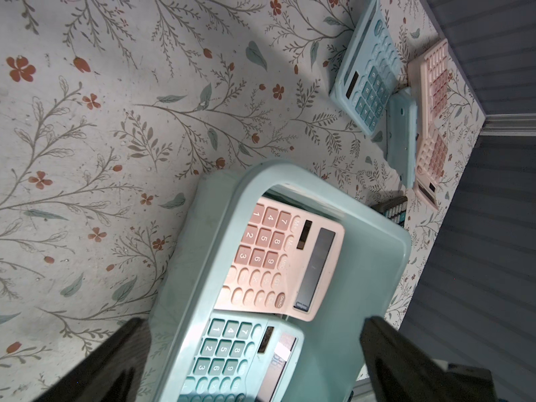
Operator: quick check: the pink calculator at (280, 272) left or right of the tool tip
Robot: right
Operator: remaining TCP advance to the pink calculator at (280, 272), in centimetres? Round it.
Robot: 13 cm
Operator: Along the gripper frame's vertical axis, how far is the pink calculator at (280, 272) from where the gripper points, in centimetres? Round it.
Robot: 9 cm down
